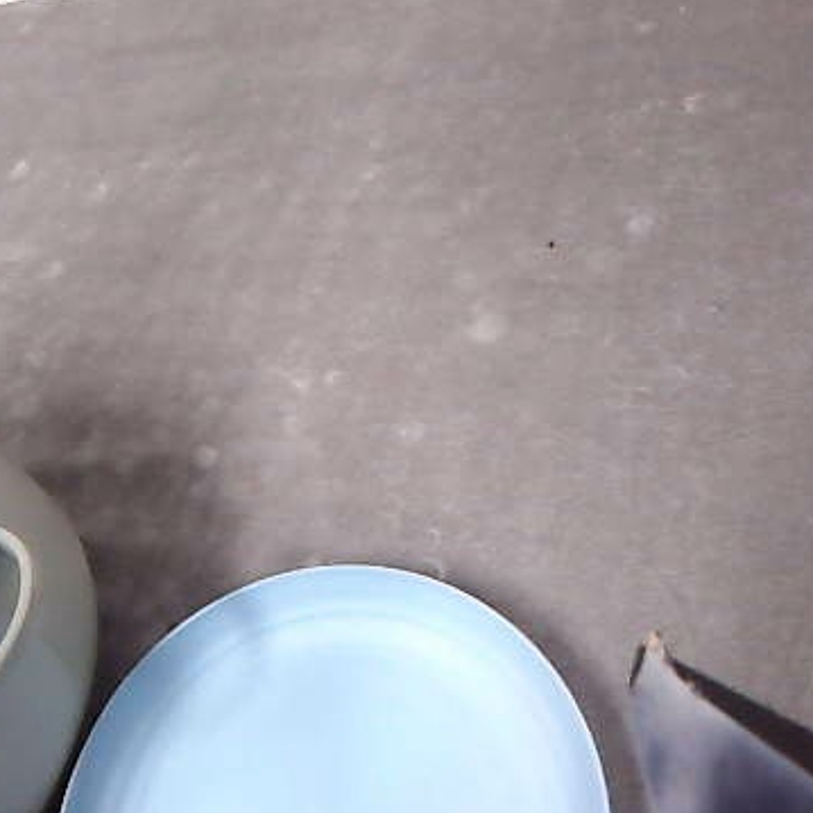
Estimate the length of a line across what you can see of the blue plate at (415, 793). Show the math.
Physical size ≈ 19.5 cm
Edges: (66, 793), (605, 793)
Size in the image = 605 − 66 = 539 px
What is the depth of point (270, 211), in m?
0.575
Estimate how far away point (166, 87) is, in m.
0.680
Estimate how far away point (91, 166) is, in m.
0.658
